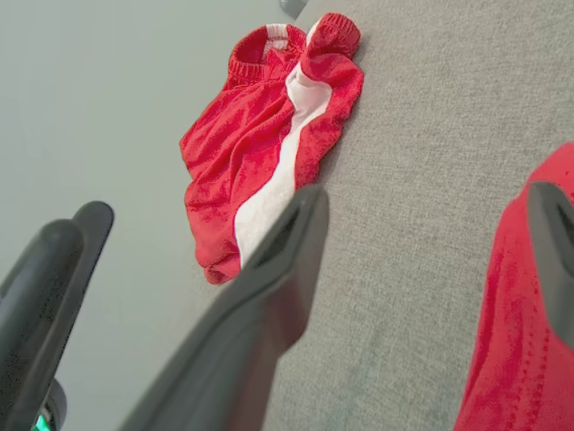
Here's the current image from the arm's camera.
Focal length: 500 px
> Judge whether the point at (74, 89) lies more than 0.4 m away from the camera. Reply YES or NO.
YES
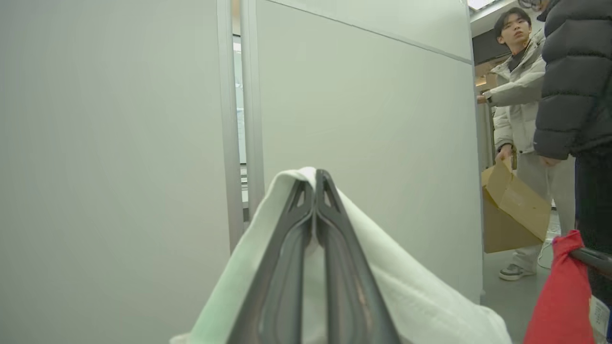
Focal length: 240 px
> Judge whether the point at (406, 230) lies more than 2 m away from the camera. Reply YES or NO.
NO
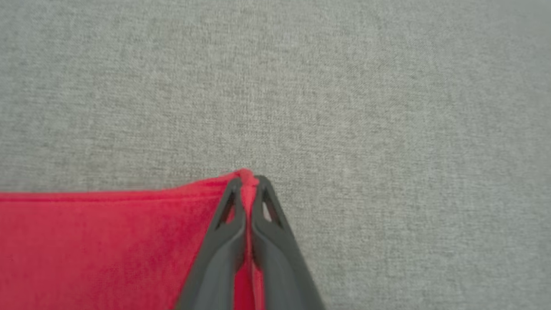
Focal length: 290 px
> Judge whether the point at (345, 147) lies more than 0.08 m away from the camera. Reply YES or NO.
YES
